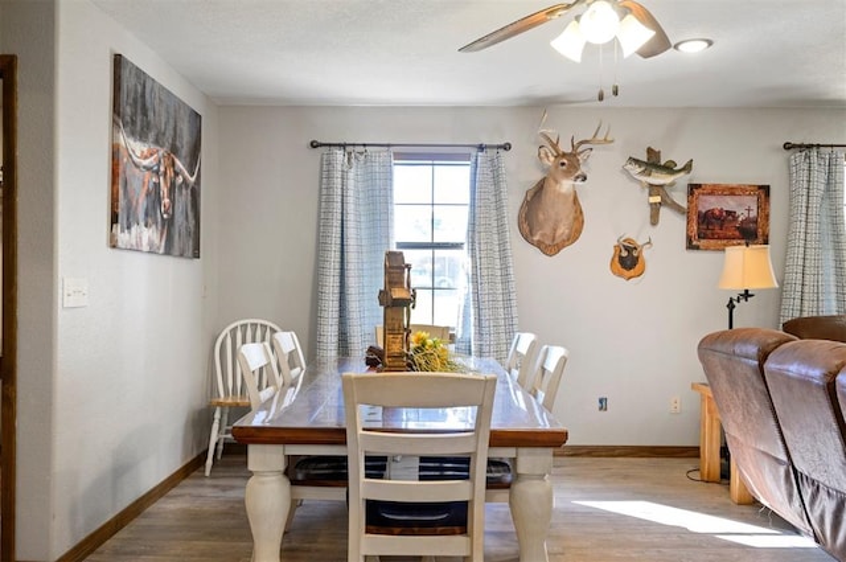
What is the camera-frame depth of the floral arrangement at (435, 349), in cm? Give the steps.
Opposite edges: (412, 365), (462, 365)
Real size across the line of sight ≈ 21.1 cm
Size in the image = 462 - 412 = 50 px
Focal length ≈ 630 px
Depth = focal length * real size / size in the image = 630 * 21.1 / 50 = 265.9 cm
